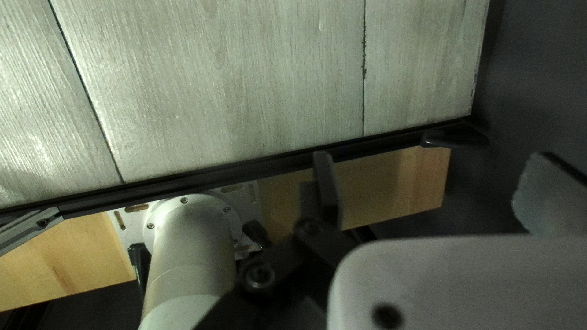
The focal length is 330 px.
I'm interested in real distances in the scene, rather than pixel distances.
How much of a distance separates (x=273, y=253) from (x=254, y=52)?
0.946 ft

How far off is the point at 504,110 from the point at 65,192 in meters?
0.565

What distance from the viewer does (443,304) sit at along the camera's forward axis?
0.068 metres

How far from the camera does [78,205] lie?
1.222 ft

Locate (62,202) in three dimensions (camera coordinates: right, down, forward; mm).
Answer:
(-258, 44, 373)

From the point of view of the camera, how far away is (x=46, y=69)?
1.035ft

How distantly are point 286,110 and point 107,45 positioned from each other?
193mm

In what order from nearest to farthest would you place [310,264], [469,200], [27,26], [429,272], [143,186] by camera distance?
[429,272] → [310,264] → [27,26] → [143,186] → [469,200]

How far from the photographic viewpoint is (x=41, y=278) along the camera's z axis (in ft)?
1.391

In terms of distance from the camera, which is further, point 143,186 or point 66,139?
point 143,186

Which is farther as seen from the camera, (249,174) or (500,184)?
(500,184)

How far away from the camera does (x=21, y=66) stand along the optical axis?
310mm

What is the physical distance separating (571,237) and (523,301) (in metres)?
0.030

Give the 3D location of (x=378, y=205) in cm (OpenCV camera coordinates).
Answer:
(13.2, 6.3, 49.8)

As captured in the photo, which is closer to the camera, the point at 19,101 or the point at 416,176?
the point at 19,101

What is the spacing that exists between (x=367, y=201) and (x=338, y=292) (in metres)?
0.427

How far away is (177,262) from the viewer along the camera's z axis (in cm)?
32.7

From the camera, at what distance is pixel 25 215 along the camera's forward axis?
35.2 cm

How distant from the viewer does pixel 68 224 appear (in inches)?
15.67

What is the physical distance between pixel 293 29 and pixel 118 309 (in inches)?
18.08

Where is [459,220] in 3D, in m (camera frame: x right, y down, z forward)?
(0.292, 0.098, 0.569)

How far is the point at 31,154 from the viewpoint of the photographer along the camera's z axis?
0.350 m

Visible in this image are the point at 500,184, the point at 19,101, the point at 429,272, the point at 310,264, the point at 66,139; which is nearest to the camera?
the point at 429,272
